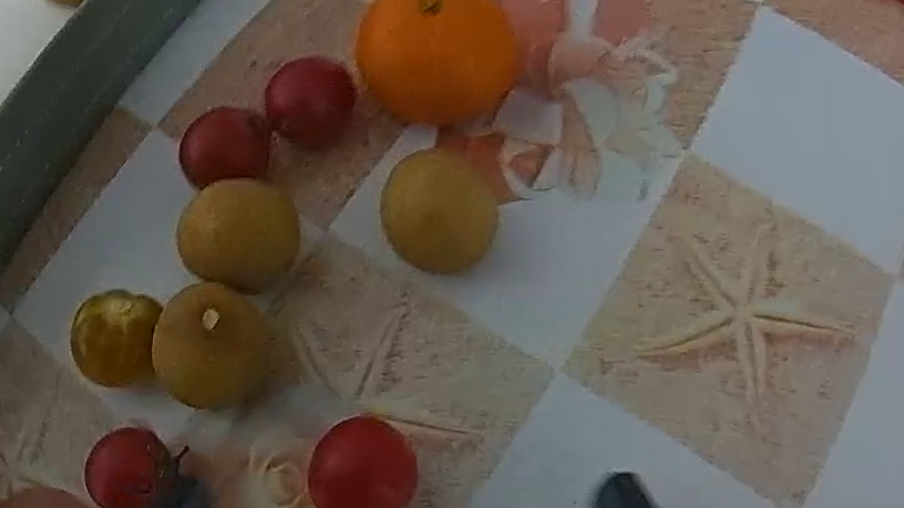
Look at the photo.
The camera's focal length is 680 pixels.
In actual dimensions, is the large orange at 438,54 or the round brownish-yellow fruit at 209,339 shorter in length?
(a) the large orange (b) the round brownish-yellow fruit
b

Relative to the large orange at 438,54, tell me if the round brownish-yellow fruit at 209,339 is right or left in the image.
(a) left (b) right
a

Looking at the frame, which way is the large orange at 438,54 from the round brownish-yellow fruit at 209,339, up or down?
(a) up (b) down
a

